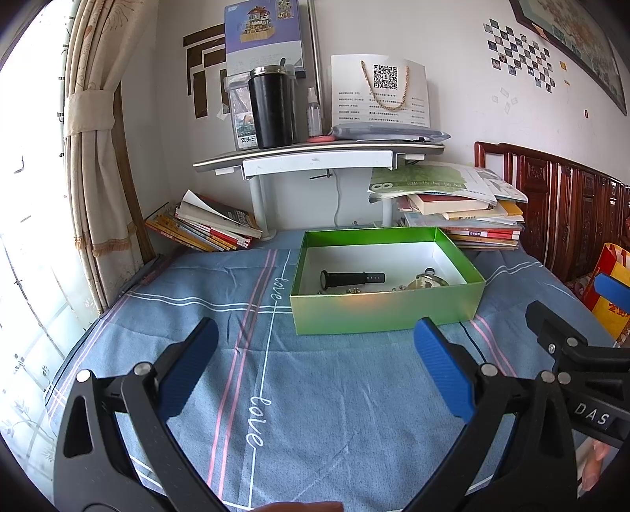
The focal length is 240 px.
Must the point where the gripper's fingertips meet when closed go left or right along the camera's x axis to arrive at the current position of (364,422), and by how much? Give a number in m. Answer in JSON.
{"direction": "right", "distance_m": 0.053}

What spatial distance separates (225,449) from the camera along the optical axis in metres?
0.176

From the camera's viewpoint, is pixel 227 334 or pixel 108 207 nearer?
pixel 227 334

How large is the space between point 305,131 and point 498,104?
2.213 feet

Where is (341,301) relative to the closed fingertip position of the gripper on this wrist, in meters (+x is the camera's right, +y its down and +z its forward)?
(0.034, 0.030, 0.167)

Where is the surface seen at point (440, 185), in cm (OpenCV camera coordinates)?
(24.0, -12.4, 40.9)

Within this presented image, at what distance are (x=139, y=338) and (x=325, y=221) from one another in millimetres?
576

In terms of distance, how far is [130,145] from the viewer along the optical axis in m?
0.457

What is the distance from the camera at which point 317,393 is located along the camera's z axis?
24.5 cm

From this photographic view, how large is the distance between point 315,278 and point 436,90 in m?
0.638

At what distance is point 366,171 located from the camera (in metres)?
0.647

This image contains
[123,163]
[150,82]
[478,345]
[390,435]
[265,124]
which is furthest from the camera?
[150,82]

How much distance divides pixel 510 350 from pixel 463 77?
749mm

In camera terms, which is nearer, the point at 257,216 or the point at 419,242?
the point at 419,242

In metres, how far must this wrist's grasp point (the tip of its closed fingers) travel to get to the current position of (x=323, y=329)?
0.209

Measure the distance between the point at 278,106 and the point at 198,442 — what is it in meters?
0.503

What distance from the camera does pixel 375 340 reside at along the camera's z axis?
311 mm

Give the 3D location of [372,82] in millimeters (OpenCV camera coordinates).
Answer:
(127, -369, 432)

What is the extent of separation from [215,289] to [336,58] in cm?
57.0

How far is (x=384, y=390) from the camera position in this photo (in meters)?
0.239

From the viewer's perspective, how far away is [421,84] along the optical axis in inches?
17.25

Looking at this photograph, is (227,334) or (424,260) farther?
(424,260)

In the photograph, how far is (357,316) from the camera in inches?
12.12

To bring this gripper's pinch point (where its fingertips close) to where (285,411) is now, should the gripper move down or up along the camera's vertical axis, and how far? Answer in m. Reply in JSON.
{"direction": "down", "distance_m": 0.145}

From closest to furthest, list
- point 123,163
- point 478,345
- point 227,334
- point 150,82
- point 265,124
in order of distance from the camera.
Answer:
point 478,345 → point 227,334 → point 265,124 → point 123,163 → point 150,82

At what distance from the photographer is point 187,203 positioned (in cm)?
51.4

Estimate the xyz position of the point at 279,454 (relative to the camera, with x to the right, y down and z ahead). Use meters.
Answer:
(-0.035, 0.205, 0.176)
